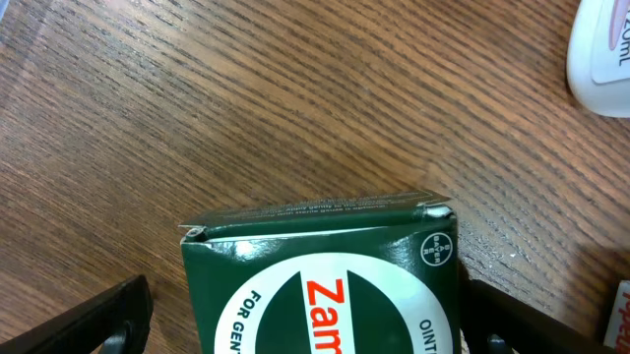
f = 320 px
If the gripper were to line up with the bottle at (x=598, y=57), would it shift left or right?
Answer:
Right
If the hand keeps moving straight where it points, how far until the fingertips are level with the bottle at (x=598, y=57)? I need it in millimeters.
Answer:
7 mm
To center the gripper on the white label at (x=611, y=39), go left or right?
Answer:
Right
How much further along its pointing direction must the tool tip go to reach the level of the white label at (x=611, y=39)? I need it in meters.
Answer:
0.005 m
